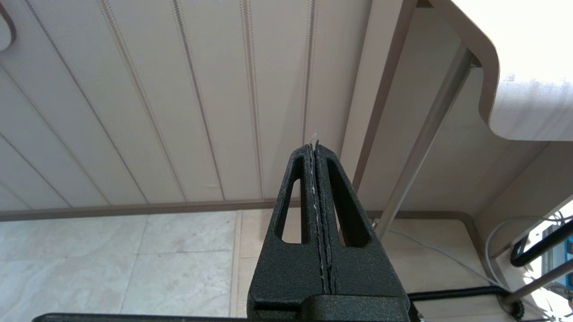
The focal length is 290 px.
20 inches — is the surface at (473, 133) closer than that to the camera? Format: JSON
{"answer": false}
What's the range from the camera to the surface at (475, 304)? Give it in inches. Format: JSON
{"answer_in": 32.1}
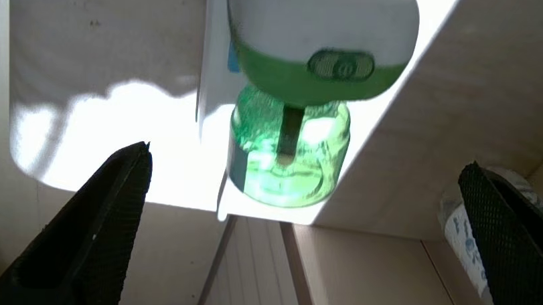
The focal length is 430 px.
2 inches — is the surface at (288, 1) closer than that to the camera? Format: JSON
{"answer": false}
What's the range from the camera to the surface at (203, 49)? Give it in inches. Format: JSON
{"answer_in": 8.8}
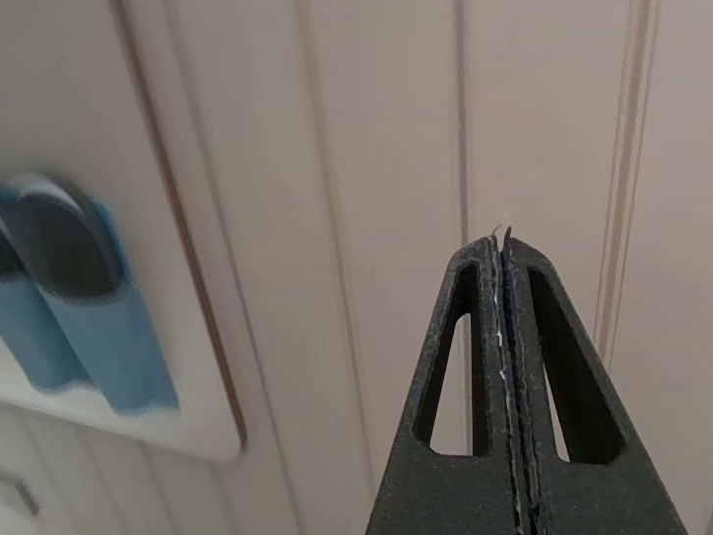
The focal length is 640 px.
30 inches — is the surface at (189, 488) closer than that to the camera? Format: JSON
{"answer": false}
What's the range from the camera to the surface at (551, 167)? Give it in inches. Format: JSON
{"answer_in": 19.1}
